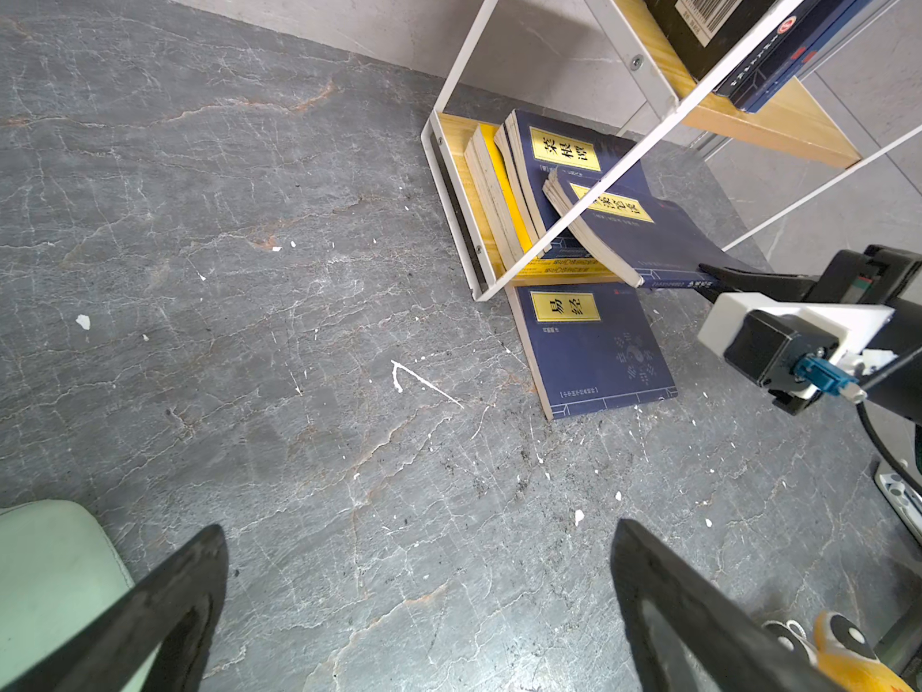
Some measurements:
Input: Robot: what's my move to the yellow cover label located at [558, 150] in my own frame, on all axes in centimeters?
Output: 13.4 centimetres to the right; 6.4 centimetres up; 33.5 centimetres forward
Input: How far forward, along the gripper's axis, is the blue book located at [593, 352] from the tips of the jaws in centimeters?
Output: 28.2 centimetres
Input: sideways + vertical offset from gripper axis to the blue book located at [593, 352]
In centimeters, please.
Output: 18.0 centimetres to the right; 11.0 centimetres down
